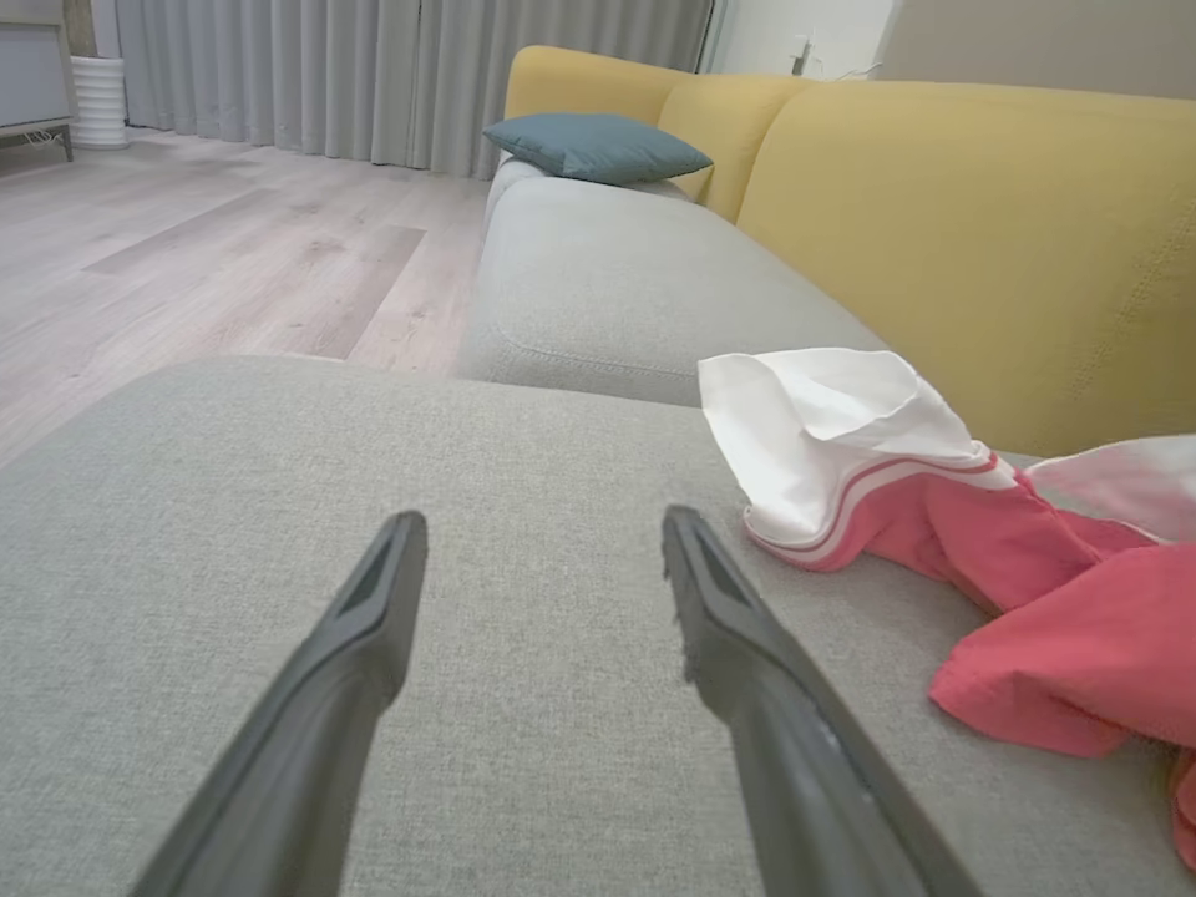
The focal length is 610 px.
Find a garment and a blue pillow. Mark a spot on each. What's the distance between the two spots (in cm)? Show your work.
Garment: pixel (991, 550), depth ≈ 25.8 cm
Blue pillow: pixel (596, 142), depth ≈ 156.7 cm
Gap across the image ≈ 89.9 cm
Depth gap = 156.7 − 25.8 = 130.9 cm
Straight-line distance = √(gap across the image² + depth gap²) = √(89.9² + 130.9²) = 158.8 cm
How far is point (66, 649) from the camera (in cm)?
21.6
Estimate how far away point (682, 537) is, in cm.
9.5
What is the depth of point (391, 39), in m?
3.08
